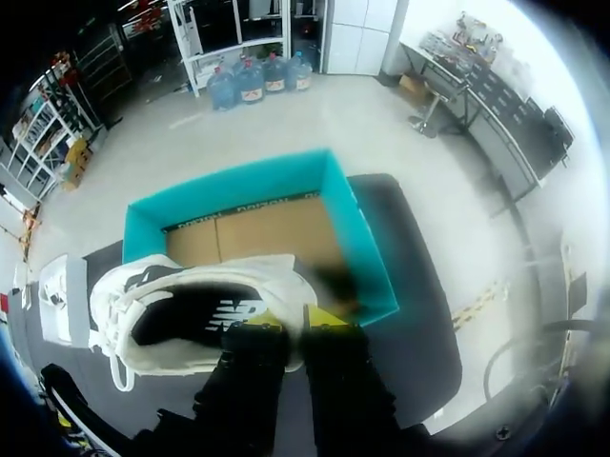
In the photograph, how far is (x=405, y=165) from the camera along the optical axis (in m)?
1.50

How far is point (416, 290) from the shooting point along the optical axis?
38.9 cm

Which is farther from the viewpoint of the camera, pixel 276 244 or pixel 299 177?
pixel 276 244

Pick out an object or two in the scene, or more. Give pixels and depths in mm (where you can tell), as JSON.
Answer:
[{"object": "sneaker", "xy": [182, 319]}, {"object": "shoebox", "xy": [348, 239], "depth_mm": 362}]

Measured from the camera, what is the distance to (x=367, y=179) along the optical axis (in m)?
0.50

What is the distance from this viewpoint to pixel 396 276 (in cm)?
40.1

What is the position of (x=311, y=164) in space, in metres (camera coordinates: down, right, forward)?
(-0.122, 0.022, 0.354)

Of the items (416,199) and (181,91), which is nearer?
(416,199)

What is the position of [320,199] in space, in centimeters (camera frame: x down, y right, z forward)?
(-7.3, 5.0, 45.9)

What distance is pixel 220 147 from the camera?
5.013ft

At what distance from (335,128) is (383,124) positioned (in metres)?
0.55

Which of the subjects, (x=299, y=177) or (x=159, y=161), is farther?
(x=159, y=161)

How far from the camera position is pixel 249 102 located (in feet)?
5.70

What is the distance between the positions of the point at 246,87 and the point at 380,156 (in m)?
1.44

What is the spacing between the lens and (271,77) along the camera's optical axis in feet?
5.35

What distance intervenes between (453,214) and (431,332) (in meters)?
1.44

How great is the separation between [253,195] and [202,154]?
144.9 centimetres

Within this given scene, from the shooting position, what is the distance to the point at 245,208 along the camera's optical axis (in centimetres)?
43.3
